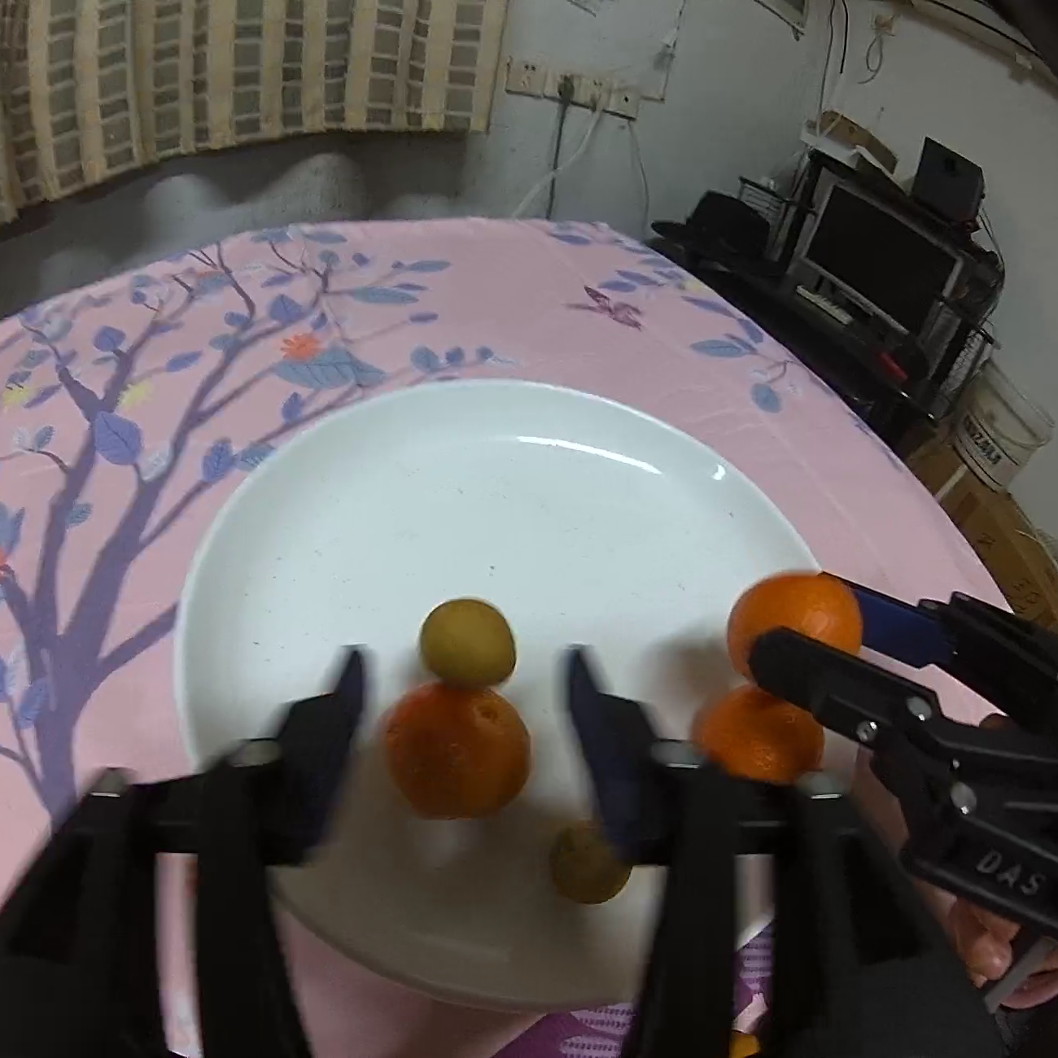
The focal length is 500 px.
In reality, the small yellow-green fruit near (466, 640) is 2.4 cm wide.
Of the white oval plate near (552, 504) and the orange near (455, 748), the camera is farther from the white oval plate.
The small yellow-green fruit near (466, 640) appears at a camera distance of 12.0 cm.
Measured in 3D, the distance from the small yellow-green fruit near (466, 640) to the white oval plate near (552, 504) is 12.3 cm.
